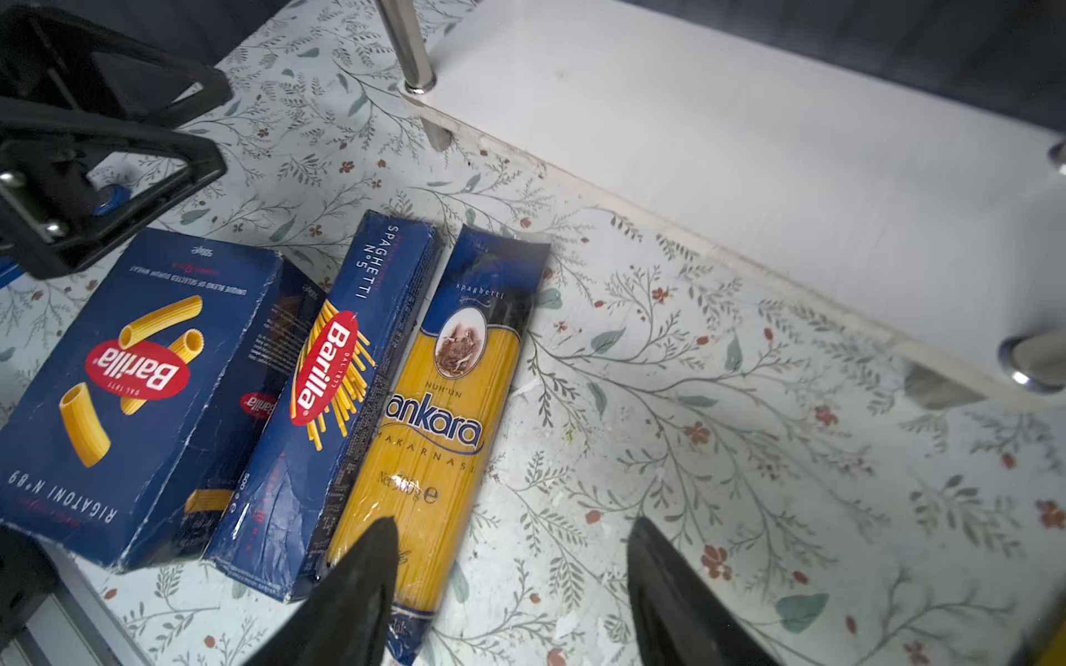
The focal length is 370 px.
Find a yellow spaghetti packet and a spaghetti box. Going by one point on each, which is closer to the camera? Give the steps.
Yellow spaghetti packet: at (427, 456), depth ≈ 25.7 cm
Spaghetti box: at (268, 546), depth ≈ 23.2 cm
Depths: 23.2 < 25.7
Answer: spaghetti box
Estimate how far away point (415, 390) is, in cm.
27.6
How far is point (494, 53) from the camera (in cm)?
35.1
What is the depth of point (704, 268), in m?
0.32
